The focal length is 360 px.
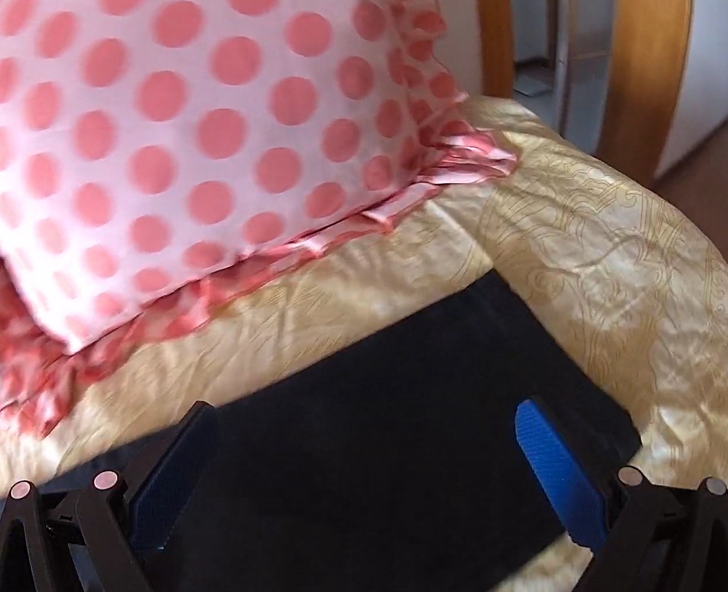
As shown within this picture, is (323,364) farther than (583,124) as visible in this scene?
No

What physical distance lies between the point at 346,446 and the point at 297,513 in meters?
0.047

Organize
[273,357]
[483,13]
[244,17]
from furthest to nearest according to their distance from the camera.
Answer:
[483,13], [273,357], [244,17]

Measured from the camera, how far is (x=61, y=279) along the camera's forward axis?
18.9 cm

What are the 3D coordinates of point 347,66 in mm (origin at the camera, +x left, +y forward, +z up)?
(11, 195, 146)

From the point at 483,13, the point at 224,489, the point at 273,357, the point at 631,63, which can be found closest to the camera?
the point at 224,489

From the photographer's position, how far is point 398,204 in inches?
10.58

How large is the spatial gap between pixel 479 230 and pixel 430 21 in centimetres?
19.5

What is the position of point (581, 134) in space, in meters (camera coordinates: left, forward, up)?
(-0.789, 1.034, 0.588)

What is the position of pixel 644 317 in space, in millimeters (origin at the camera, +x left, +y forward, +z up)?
(-185, 184, -14)

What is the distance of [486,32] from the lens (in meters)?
0.359

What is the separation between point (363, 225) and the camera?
0.870ft

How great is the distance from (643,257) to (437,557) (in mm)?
240

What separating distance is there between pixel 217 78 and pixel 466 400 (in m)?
0.224

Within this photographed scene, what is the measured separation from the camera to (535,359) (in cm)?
18.2

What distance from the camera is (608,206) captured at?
23.2 cm

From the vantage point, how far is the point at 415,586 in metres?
0.136

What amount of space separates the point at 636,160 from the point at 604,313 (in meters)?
1.156

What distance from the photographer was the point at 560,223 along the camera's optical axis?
9.22 inches

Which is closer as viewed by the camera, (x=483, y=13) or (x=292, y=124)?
(x=292, y=124)

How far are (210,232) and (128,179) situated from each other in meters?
0.067

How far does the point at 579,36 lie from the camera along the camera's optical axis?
805 mm

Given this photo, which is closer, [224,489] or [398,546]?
[398,546]
